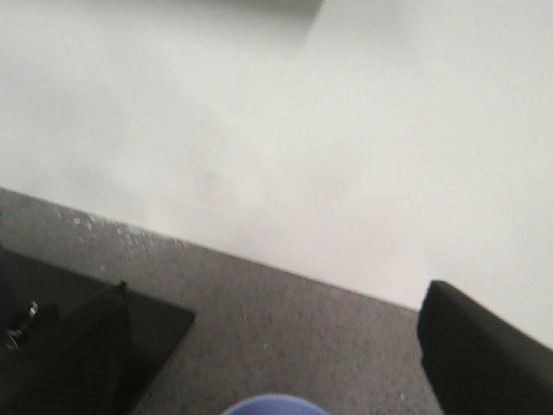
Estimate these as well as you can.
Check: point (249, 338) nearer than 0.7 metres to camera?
yes

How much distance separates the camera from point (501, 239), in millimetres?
406 millimetres

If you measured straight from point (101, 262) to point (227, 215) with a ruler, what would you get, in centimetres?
14.5 centimetres

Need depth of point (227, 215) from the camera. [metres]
0.484 metres

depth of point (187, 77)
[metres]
0.419 metres

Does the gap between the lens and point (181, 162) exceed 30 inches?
no

